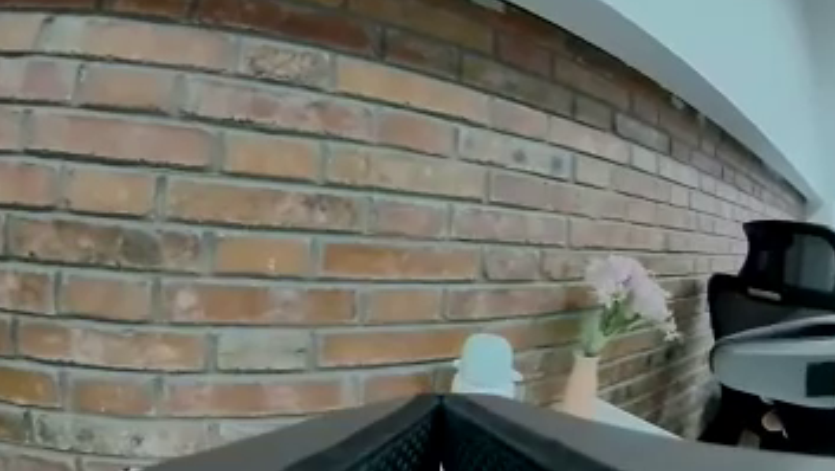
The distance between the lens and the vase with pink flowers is 49.9 cm.
